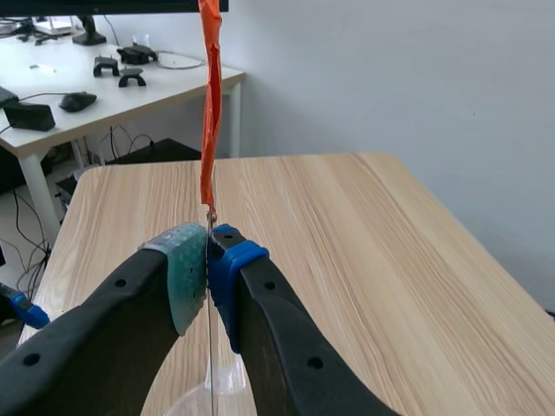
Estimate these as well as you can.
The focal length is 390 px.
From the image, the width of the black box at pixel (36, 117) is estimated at 0.053m.
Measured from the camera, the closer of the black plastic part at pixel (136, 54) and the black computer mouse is the black computer mouse.
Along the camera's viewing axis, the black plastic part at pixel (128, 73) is 1.073m out.
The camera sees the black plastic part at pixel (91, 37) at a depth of 1.447m.
